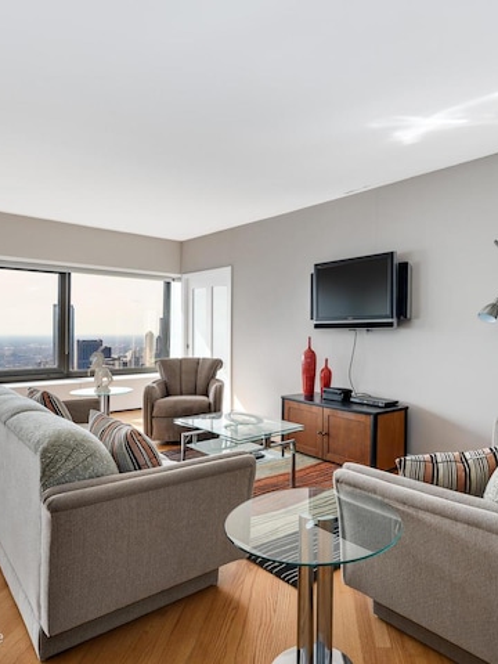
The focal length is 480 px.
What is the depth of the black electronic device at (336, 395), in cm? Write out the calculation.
Opposite edges: (321, 393), (351, 395)
Physical span ~ 27.6 cm
Span in pixels = sqrt((351 - 321)**2 + (395 - 393)**2) = 30 px
Depth = focal length * physical span / span in pixels = 480 * 27.6 / 30 = 441.6 cm
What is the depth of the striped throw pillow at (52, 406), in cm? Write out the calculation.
Opposite edges: (27, 390), (72, 418)
Physical span ~ 28.9 cm
Span in pixels = sqrt((72 - 27)**2 + (418 - 390)**2) = 53 px
Depth = focal length * physical span / span in pixels = 480 * 28.9 / 53 = 261.7 cm
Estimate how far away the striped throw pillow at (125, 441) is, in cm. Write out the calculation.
Opposite edges: (96, 410), (140, 470)
Physical span ~ 30.4 cm
Span in pixels = sqrt((140 - 96)**2 + (470 - 410)**2) = 74 px
Depth = focal length * physical span / span in pixels = 480 * 30.4 / 74 = 197.2 cm
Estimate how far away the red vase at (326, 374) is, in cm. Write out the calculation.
Opposite edges: (325, 358), (323, 393)
Physical span ~ 33.7 cm
Span in pixels = sqrt((325 - 323)**2 + (393 - 358)**2) = 35 px
Depth = focal length * physical span / span in pixels = 480 * 33.7 / 35 = 462.2 cm
